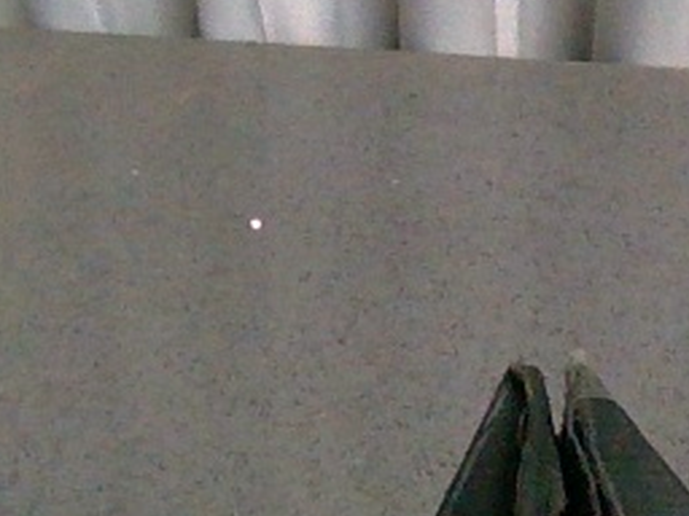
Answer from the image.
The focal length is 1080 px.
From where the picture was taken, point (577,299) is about 19.5 inches away.
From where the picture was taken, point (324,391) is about 17.9 inches away.
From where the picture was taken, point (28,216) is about 22.8 inches away.
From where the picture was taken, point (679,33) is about 26.3 inches away.
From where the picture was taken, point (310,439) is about 17.0 inches away.
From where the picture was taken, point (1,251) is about 21.8 inches away.
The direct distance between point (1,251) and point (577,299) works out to 11.2 inches.
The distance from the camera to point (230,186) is 23.4 inches.
